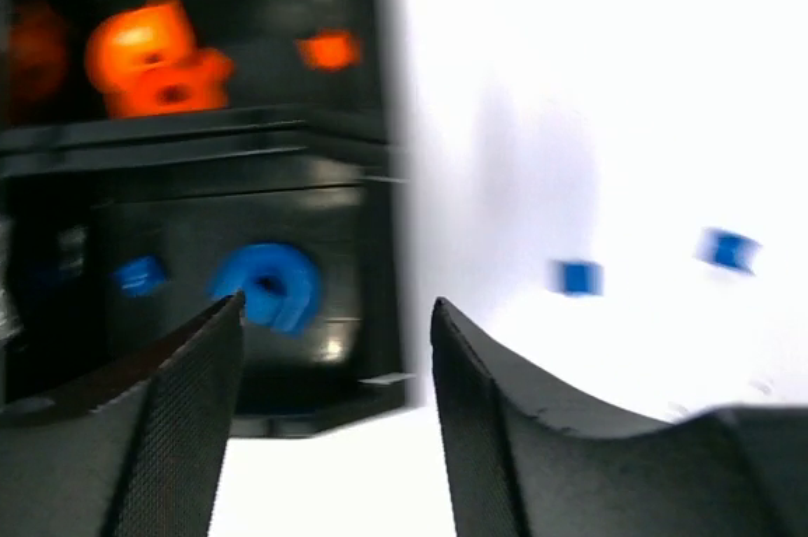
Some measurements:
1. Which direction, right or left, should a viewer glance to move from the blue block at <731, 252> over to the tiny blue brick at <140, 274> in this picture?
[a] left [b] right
a
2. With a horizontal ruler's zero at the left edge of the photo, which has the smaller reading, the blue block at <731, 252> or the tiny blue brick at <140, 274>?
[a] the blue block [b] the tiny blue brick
b
